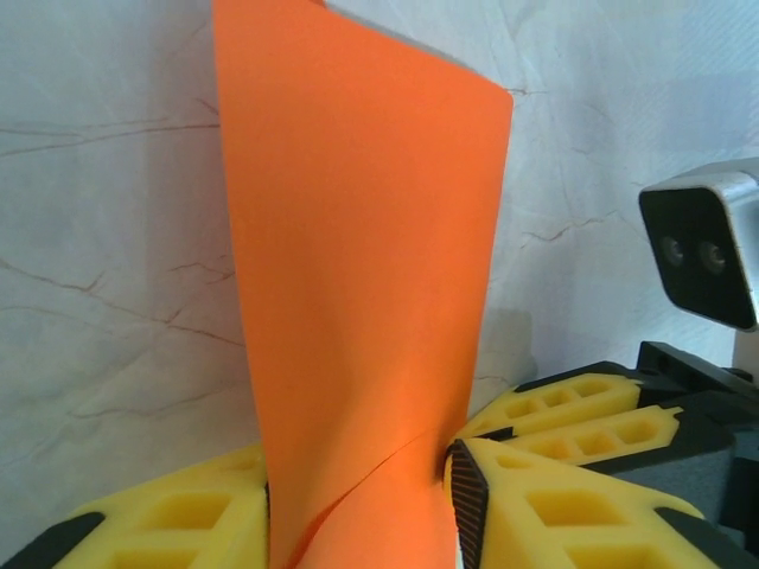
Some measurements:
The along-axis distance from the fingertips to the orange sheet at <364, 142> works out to 4.0 centimeters.
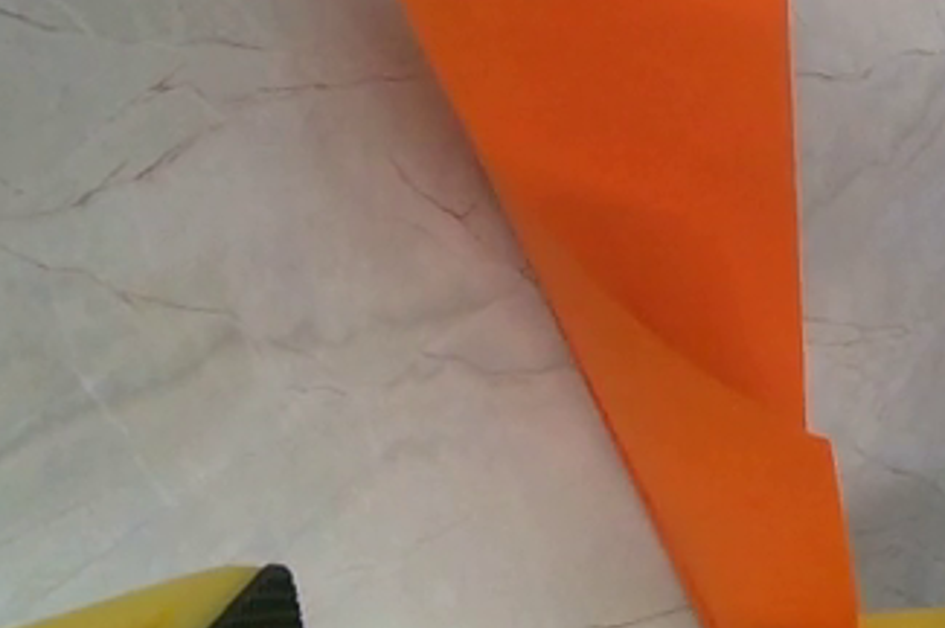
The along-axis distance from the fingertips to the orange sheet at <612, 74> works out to 11.6 centimeters.
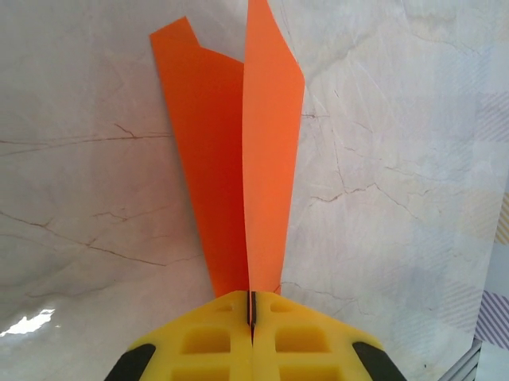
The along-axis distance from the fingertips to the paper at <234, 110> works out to 4.9 centimeters.
